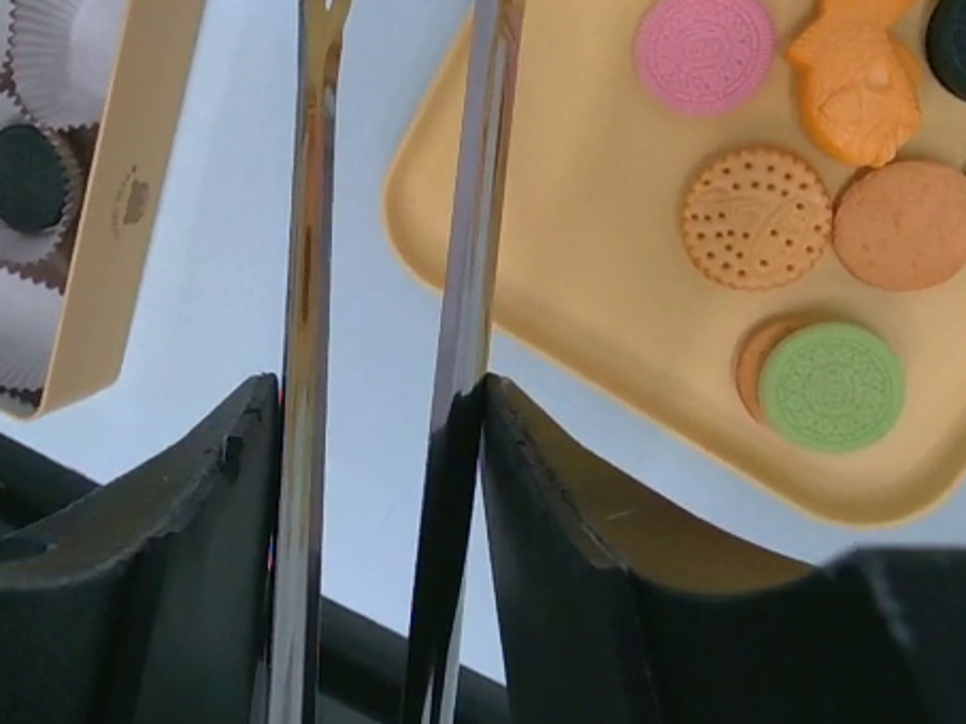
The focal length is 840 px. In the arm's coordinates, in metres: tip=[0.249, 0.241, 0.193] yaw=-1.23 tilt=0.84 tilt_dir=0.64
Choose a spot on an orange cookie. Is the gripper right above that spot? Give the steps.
Orange cookie: at (756, 207)
Spot straight below the gripper: (526, 296)
Gap right in the picture ≈ 0.077 m
Gap up in the picture ≈ 0.033 m
Picture right, in the arm's axes = (cos(yaw), sin(yaw)) = (cos(-1.23), sin(-1.23)) = (0.334, -0.942)
Picture up, in the arm's axes = (-sin(yaw), cos(yaw)) = (0.942, 0.334)
Move = gap right × picture right + gap up × picture up = 0.077 × (0.334, -0.942) + 0.033 × (0.942, 0.334) = (0.057, -0.062) m
New position = tip + move = (0.249, 0.241) + (0.057, -0.062) = (0.306, 0.179) m
Length of the move = √(0.057² + (-0.062)²) = 0.084 m
Lined up (within 0.02 m)? 0.084 ≥ 0.02, so no
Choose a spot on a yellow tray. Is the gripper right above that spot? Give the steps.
Yellow tray: at (601, 288)
Spot straight below the gripper: (526, 296)
Gap right in the picture ≈ 0.027 m
Gap up in the picture ≈ 0.003 m
Picture right, in the arm's axes = (cos(yaw), sin(yaw)) = (cos(-1.23), sin(-1.23)) = (0.334, -0.942)
Picture up, in the arm's axes = (-sin(yaw), cos(yaw)) = (0.942, 0.334)
Move = gap right × picture right + gap up × picture up = 0.027 × (0.334, -0.942) + 0.003 × (0.942, 0.334) = (0.012, -0.024) m
New position = tip + move = (0.249, 0.241) + (0.012, -0.024) = (0.261, 0.217) m
Length of the move = √(0.012² + (-0.024)²) = 0.027 m
Lined up (within 0.02 m)? 0.027 ≥ 0.02, so no
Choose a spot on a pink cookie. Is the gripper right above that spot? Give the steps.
Pink cookie: at (705, 41)
Spot straight below the gripper: (526, 296)
Gap right in the picture ≈ 0.060 m
Gap up in the picture ≈ 0.088 m
Picture right, in the arm's axes = (cos(yaw), sin(yaw)) = (cos(-1.23), sin(-1.23)) = (0.334, -0.942)
Picture up, in the arm's axes = (-sin(yaw), cos(yaw)) = (0.942, 0.334)
Move = gap right × picture right + gap up × picture up = 0.060 × (0.334, -0.942) + 0.088 × (0.942, 0.334) = (0.103, -0.027) m
New position = tip + move = (0.249, 0.241) + (0.103, -0.027) = (0.352, 0.214) m
Length of the move = √(0.103² + (-0.027)²) = 0.106 m
Lined up (within 0.02 m)? 0.106 ≥ 0.02, so no
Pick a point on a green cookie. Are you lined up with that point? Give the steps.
Green cookie: at (833, 384)
Spot straight below the gripper: (526, 296)
Gap right in the picture ≈ 0.103 m
Gap up in the picture ≈ -0.025 m
Picture right, in the arm's axes = (cos(yaw), sin(yaw)) = (cos(-1.23), sin(-1.23)) = (0.334, -0.942)
Picture up, in the arm's axes = (-sin(yaw), cos(yaw)) = (0.942, 0.334)
Move = gap right × picture right + gap up × picture up = 0.103 × (0.334, -0.942) + (-0.025) × (0.942, 0.334) = (0.011, -0.105) m
New position = tip + move = (0.249, 0.241) + (0.011, -0.105) = (0.260, 0.136) m
Length of the move = √(0.011² + (-0.105)²) = 0.106 m
Lined up (within 0.02 m)? 0.106 ≥ 0.02, so no
